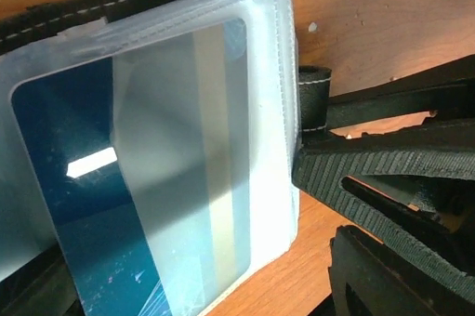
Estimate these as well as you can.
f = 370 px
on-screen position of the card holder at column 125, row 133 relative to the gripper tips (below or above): Above
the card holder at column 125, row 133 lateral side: Left
